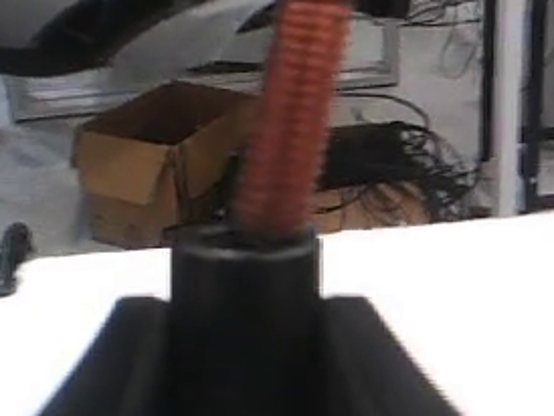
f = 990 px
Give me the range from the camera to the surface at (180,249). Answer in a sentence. The distance between the lens and the surface at (180,249) is 11cm.
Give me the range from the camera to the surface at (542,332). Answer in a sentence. The distance between the lens and the surface at (542,332) is 57cm.
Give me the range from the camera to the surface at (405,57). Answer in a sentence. The distance between the lens and the surface at (405,57) is 306cm.
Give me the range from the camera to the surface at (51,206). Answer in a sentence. The distance between the lens and the surface at (51,206) is 234cm.
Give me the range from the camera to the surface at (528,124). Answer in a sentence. The distance between the lens and the surface at (528,124) is 207cm.
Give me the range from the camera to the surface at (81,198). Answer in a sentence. The distance between the lens and the surface at (81,198) is 237cm.
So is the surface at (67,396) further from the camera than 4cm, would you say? yes
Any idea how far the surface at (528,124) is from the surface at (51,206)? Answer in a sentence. The estimated distance from the surface at (51,206) to the surface at (528,124) is 110cm.
